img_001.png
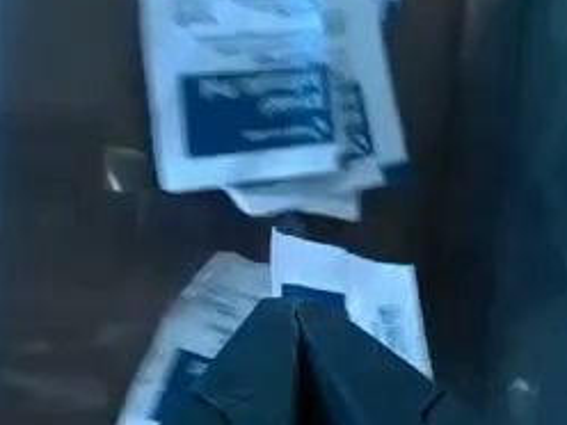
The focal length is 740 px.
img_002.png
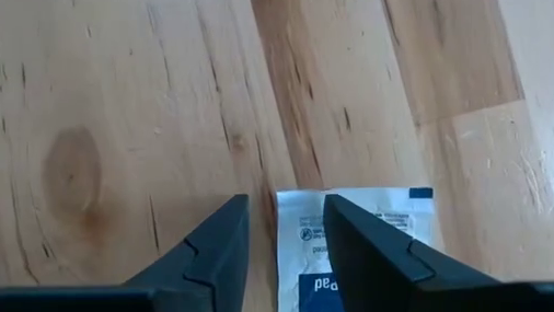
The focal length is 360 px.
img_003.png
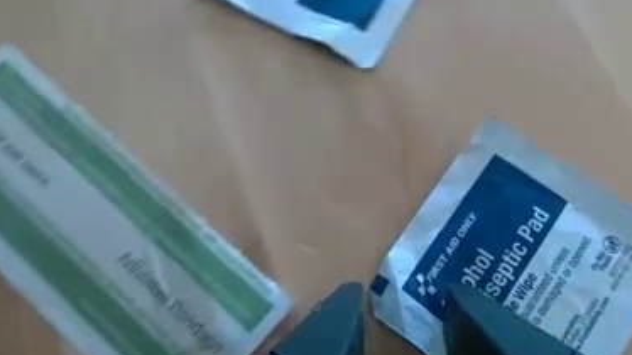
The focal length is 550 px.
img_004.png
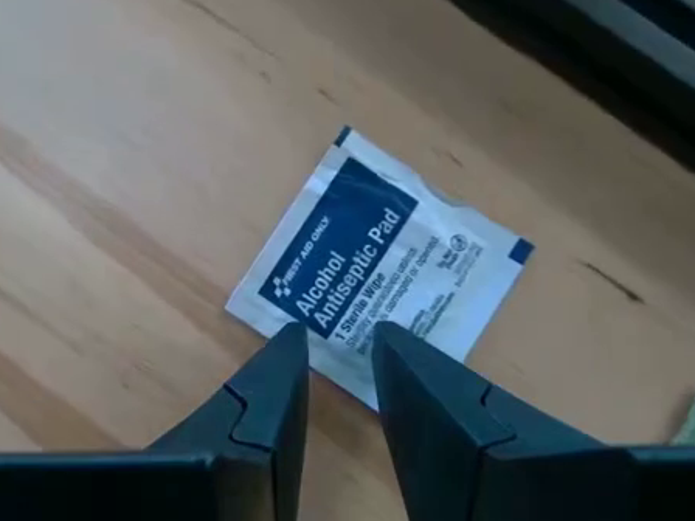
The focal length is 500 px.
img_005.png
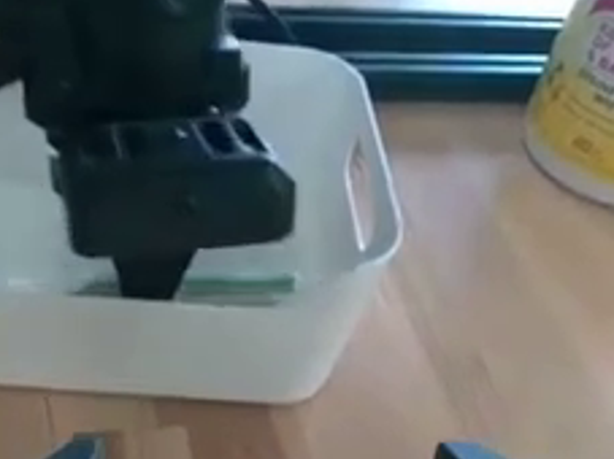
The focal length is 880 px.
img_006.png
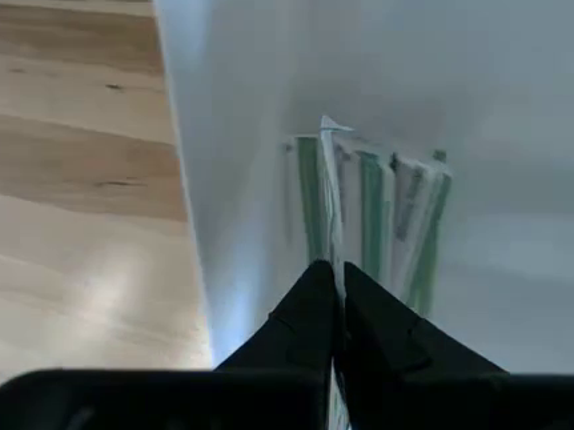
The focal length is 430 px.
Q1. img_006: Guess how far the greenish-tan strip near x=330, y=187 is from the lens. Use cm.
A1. Estimated at 14.7 cm.

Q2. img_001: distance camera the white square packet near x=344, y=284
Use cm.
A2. I'd estimate 19.6 cm.

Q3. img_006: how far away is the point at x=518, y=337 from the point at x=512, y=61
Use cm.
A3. Just about 9.2 cm.

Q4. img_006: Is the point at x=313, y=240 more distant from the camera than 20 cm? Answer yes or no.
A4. no

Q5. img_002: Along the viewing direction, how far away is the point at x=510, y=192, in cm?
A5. Somewhere near 12.1 cm.

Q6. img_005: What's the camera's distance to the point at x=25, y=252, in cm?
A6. Approximately 37.4 cm.

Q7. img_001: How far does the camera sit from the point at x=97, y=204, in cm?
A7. The depth is 17.6 cm.

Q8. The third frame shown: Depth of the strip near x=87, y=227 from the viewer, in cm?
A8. Maybe 12.0 cm.

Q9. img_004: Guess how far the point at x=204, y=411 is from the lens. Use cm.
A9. Estimated at 6.5 cm.

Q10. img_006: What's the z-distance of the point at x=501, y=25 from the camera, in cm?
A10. 10.5 cm or so.

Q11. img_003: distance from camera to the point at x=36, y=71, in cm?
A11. Around 13.3 cm.

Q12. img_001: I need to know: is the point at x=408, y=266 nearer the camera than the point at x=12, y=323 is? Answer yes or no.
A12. no

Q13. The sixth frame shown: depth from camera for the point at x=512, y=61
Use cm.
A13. The depth is 10.8 cm.

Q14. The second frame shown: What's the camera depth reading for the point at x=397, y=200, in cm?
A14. Around 11.1 cm.

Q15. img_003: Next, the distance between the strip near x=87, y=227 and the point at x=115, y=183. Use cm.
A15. Looks like 1.1 cm.

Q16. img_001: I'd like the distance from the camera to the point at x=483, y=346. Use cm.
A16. Maybe 20.5 cm.

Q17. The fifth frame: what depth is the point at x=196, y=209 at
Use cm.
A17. Close to 22.9 cm.

